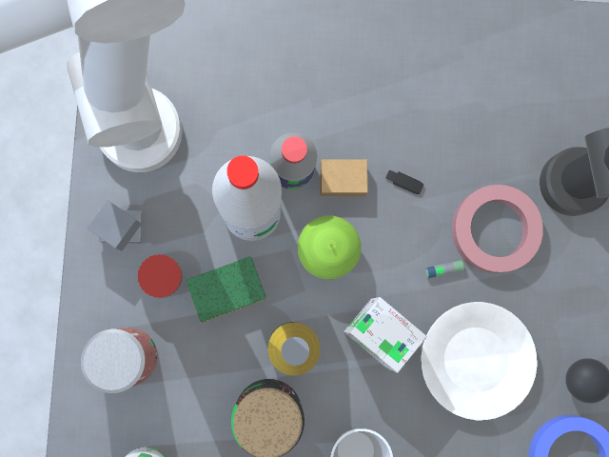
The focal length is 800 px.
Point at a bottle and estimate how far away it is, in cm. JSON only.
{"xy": [293, 160], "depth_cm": 93.8}
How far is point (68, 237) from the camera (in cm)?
105.0
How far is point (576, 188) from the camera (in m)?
1.013
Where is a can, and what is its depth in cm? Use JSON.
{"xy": [118, 359], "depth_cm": 92.7}
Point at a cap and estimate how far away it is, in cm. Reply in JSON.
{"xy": [159, 276], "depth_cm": 103.2}
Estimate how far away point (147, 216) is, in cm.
105.6
